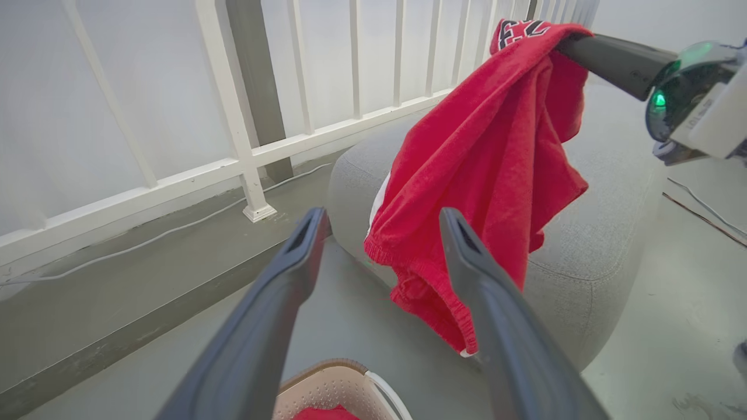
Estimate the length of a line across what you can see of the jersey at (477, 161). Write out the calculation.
True size ~ 12.7 cm
Endpoints: (417, 123), (557, 213)
Apparent size = sqrt((557 - 417)**2 + (213 - 123)**2) = 166 px
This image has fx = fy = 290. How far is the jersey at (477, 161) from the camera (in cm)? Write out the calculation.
Distance = focal length * true size / apparent size = 290 * 12.7 / 166 = 22.2 cm
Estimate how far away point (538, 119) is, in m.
0.197
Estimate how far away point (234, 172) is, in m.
0.712
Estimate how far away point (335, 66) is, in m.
1.084
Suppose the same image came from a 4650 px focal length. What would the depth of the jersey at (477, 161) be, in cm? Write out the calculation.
Distance = focal length * true size / apparent size = 4650 * 12.7 / 166 = 355.8 cm
